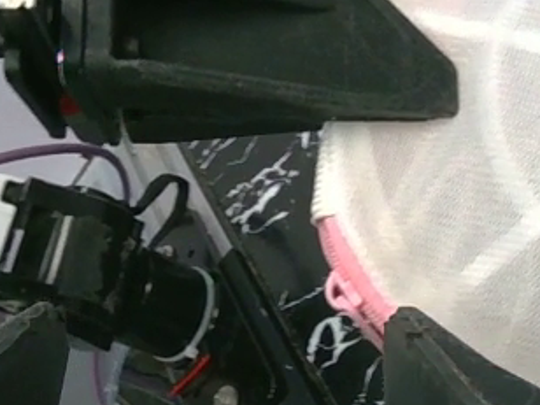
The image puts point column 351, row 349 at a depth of 40 centimetres.
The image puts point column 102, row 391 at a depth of 56 centimetres.
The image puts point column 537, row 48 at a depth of 17 centimetres.
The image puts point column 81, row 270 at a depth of 40 centimetres.
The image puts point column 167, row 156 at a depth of 64 centimetres.
